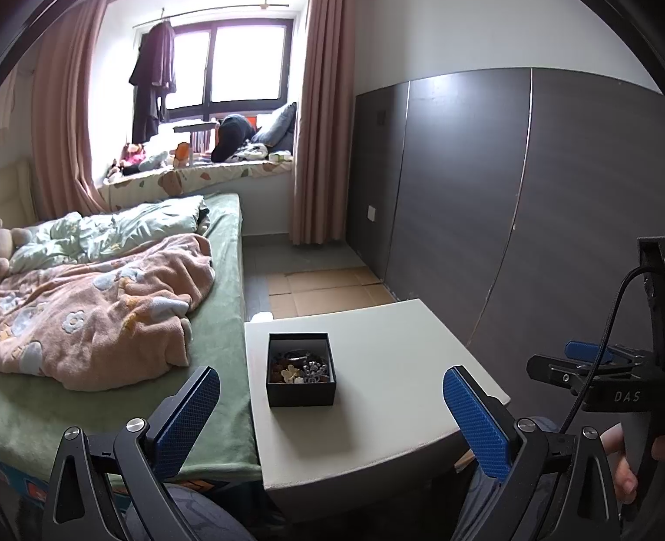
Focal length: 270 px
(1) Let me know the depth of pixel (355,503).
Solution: 41.1 centimeters
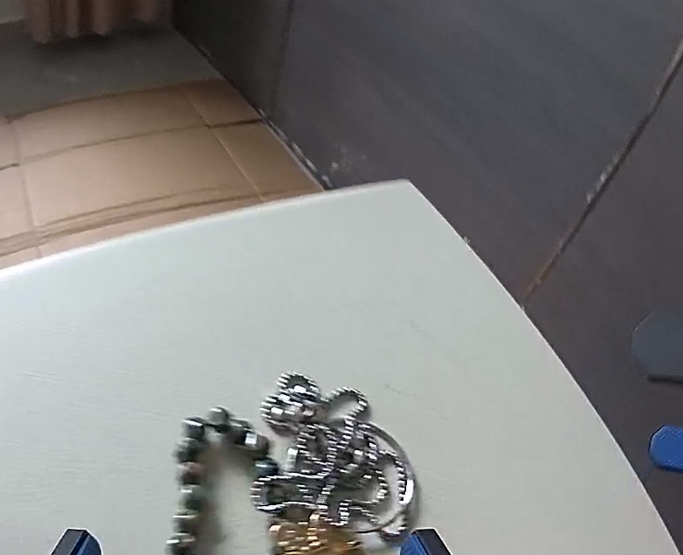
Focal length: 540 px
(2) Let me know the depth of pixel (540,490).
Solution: 21.6 centimeters
